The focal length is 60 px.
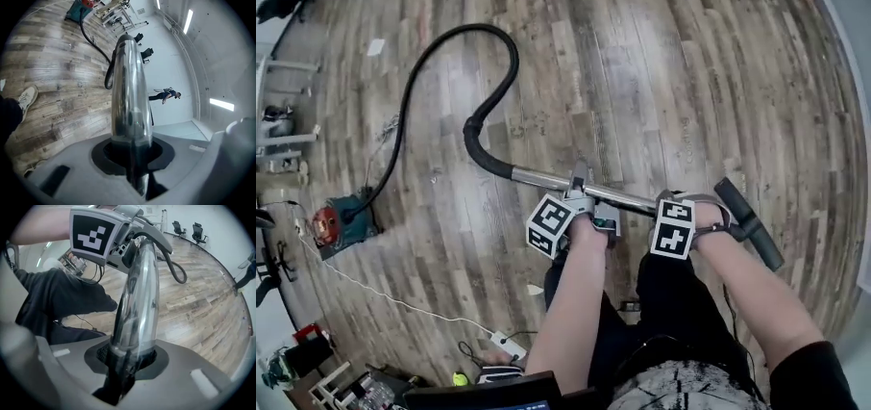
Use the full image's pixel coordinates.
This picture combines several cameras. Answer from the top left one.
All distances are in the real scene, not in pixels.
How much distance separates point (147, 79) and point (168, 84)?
1.160 metres

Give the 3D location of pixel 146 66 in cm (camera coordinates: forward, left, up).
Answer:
(315.4, -90.8, 201.0)

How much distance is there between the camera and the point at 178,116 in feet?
9.297

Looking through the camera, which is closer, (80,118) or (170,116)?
(80,118)

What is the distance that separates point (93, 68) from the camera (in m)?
0.691

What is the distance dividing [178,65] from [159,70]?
43.65 inches

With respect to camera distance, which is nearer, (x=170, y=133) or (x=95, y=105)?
(x=95, y=105)

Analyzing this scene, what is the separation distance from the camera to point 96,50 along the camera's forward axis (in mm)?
753

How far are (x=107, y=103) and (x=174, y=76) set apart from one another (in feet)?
11.405

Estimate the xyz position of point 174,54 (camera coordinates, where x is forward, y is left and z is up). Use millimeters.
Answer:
(2380, -2399, 2598)

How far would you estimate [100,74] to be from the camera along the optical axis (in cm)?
79.4

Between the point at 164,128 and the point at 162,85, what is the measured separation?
2341 mm

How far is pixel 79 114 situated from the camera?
0.469 metres

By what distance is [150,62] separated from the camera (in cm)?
301.5

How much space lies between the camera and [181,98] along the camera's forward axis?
268.6cm

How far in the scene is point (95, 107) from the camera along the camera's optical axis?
2.126 ft

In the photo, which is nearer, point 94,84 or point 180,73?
point 94,84
